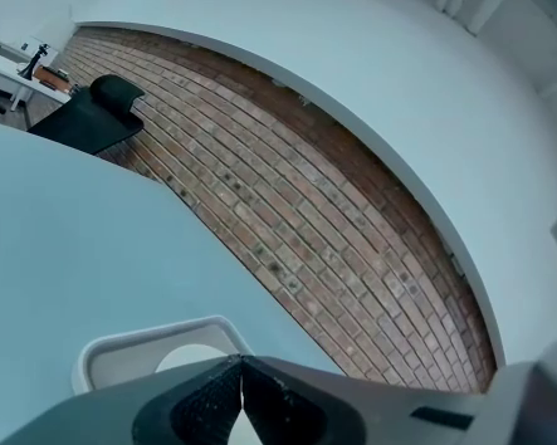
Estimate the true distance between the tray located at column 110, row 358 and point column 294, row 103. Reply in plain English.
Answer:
Straight line: 101.3 cm.
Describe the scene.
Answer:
A tilted view shows a pale table with a light tray on it, partly hidden behind a dark gripper at the bottom. Behind the table is a brick wall set under a white arch. A black chair and a white desk with some items on it are at the upper left.
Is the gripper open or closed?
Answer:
The gripper looks closed or nearly so, with its dark fingertips meeting at the top.
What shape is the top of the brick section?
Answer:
It is curved like an arch.
